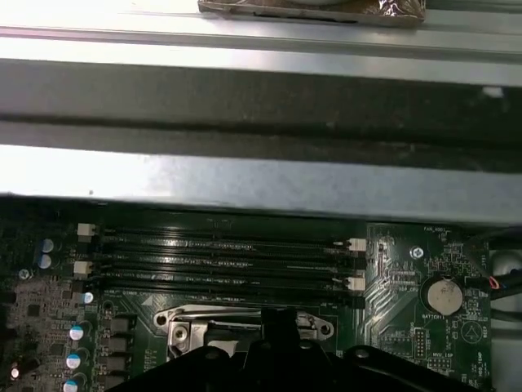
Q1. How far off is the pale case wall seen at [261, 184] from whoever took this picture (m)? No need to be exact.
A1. 0.04

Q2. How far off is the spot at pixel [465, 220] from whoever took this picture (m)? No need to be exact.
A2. 0.04

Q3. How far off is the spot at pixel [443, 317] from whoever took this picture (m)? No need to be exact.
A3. 0.19

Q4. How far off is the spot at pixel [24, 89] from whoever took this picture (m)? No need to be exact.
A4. 0.04

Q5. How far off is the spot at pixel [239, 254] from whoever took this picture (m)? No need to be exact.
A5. 0.19

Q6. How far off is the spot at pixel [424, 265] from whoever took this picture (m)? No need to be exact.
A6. 0.19

